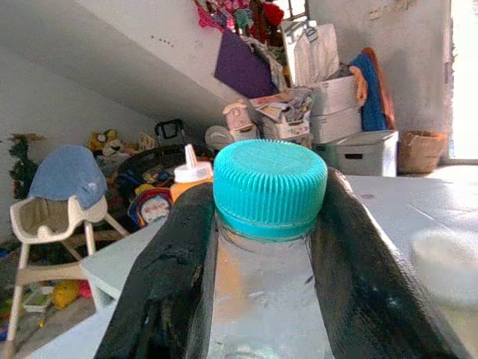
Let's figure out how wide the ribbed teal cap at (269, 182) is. The ribbed teal cap at (269, 182) is roughly 2.8cm across.
